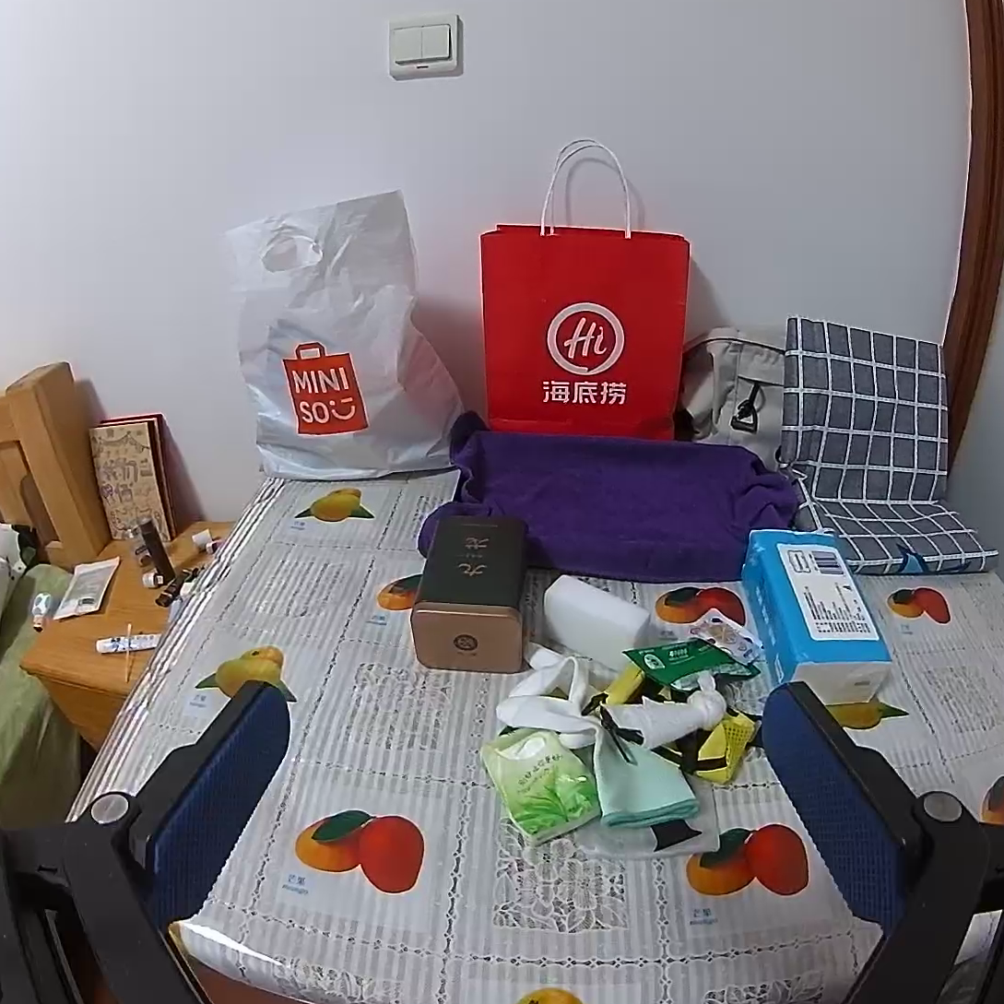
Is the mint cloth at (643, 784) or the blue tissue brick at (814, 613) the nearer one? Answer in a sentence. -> Comparing the mint cloth at (643, 784) and the blue tissue brick at (814, 613), the smaller distance from the camera belongs to the mint cloth.
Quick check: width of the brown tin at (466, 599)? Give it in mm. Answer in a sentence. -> The breadth of the brown tin at (466, 599) is about 78 millimeters.
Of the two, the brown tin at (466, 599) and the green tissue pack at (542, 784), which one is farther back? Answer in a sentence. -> Given the brown tin at (466, 599) and the green tissue pack at (542, 784), the farther one from the lens is the brown tin.
